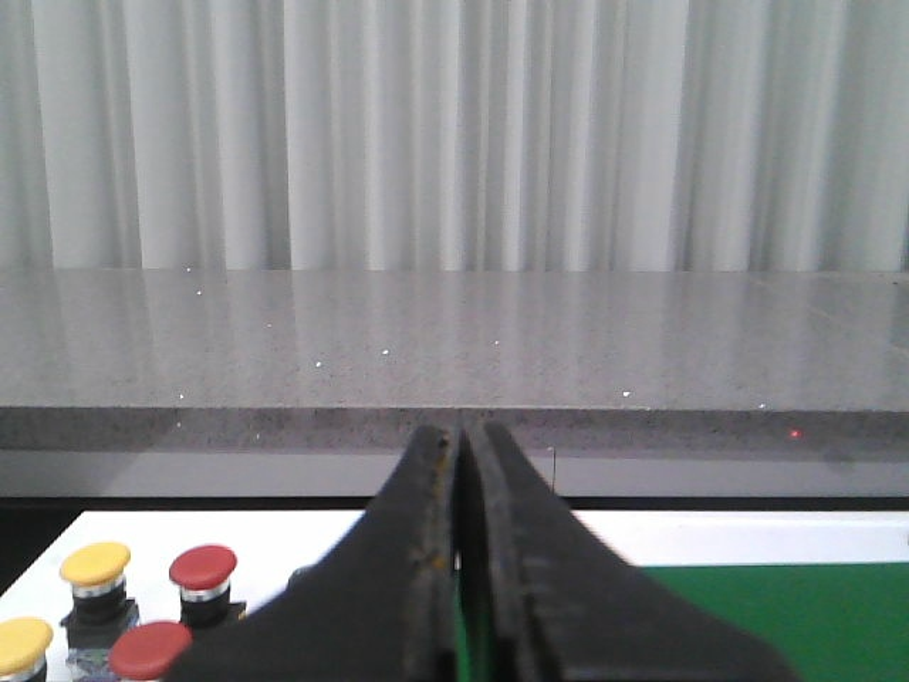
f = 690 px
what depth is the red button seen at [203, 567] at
40.9 cm
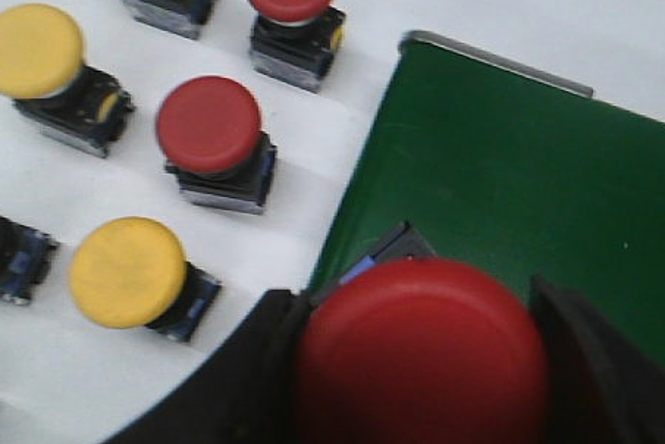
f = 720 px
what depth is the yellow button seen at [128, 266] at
24.6 cm
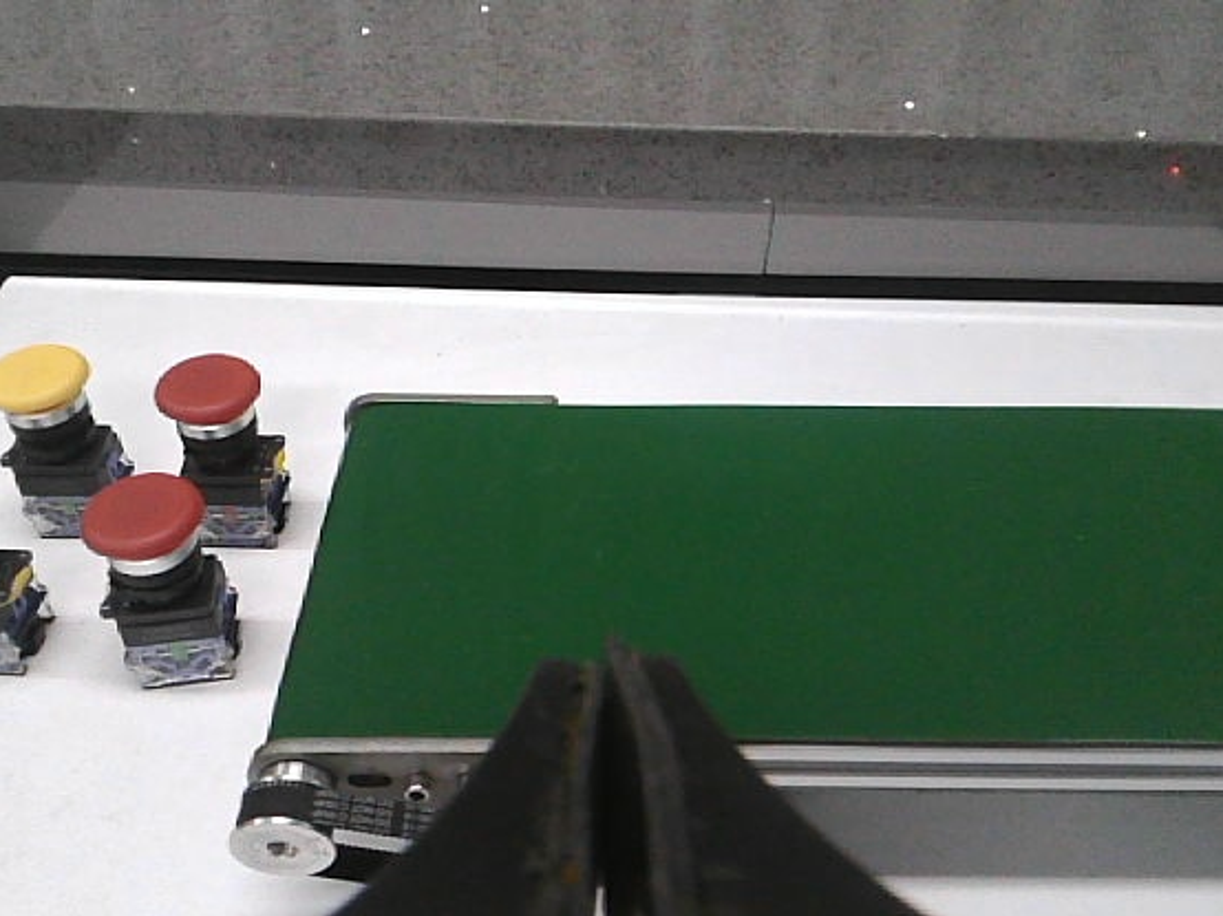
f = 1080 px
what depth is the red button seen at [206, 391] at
40.2 cm
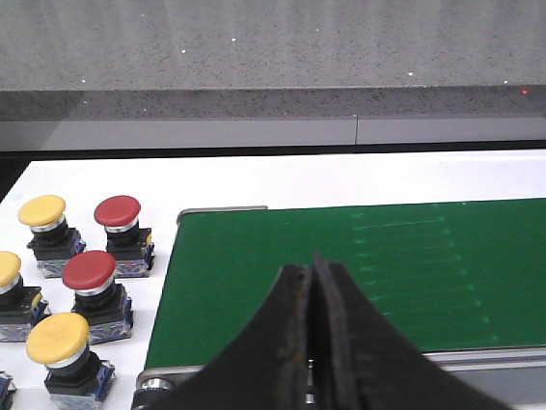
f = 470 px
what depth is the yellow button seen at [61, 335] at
31.2 cm
